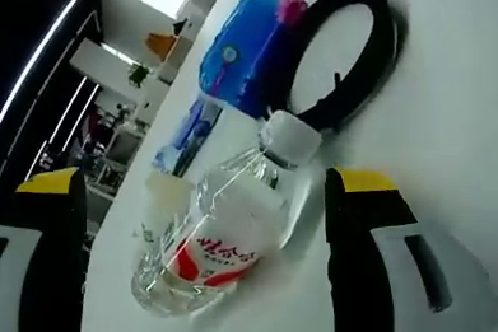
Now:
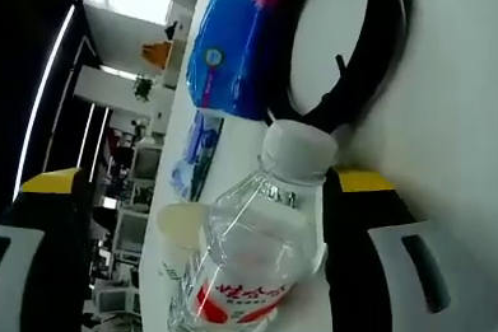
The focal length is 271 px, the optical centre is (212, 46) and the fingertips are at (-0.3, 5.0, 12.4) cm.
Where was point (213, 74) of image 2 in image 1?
[225, 69]
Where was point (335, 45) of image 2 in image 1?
[336, 64]
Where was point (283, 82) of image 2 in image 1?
[285, 87]
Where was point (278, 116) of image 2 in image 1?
[279, 109]
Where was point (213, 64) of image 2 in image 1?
[228, 60]
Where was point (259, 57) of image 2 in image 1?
[269, 64]
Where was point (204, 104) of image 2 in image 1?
[212, 93]
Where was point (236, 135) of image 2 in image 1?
[229, 128]
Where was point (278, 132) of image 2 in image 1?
[279, 119]
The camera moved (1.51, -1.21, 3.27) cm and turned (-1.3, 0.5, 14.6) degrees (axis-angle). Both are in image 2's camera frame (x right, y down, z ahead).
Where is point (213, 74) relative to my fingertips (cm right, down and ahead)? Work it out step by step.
Match in image 1: (225, 69)
Lens distortion: small
Without the rotation = (225, 69) rotated by (1.3, -0.5, -14.6) degrees = (227, 59)
Parallax in y = 59 - 74 = -15 px
Pixels from centre = 59 - 46 = 13 px
Depth = (focal length · move down - pixels from centre · move ahead) / parallax = (271 · (-1.21) - 13 · 3.27) / (-15) = (-327.91 - 42.51) / (-15) = -370.42 / (-15) = 24.7 cm
Right of the camera = (x - centre x) · depth / focal length = (213 - 212) · 24.7 / 271 = 0.1 cm
Down from the camera = (y - centre y) · depth / focal length = (74 - 46) · 24.7 / 271 = 2.6 cm
From the fingertips = (right, down, depth) - fingertips = (0.1, 2.6, 24.7) - (-0.3, 5.0, 12.4) = (0.4, -2.4, 12.3) cm
Between the fingers? no
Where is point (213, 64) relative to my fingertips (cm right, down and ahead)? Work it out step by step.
Match in image 1: (228, 60)
Lens distortion: small
Without the rotation = (228, 60) rotated by (1.3, -0.5, -14.6) degrees = (228, 50)
Parallax in x = 228 - 213 = 15 px
Pixels from centre = 228 - 212 = 16 px
Depth = (focal length · move right - pixels from centre · move ahead) / parallax = (271 · 1.51 - 16 · 3.27) / 15 = (409.21 - 52.32) / 15 = 356.89 / 15 = 23.8 cm
Right of the camera = (x - centre x) · depth / focal length = (213 - 212) · 23.8 / 271 = 0.1 cm
Down from the camera = (y - centre y) · depth / focal length = (64 - 46) · 23.8 / 271 = 1.6 cm
From the fingertips = (right, down, depth) - fingertips = (0.1, 1.6, 23.8) - (-0.3, 5.0, 12.4) = (0.4, -3.4, 11.4) cm
Between the fingers? no
